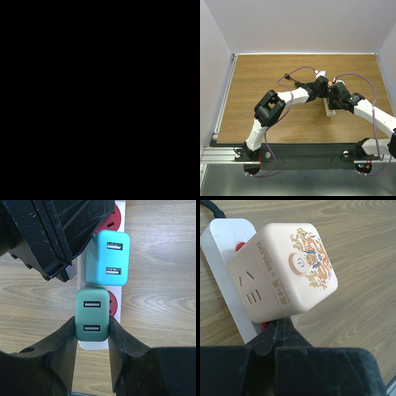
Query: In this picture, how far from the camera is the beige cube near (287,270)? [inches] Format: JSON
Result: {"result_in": 3.3}
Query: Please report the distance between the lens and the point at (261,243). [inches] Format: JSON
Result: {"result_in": 3.4}
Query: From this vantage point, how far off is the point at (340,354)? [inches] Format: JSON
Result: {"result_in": 1.3}
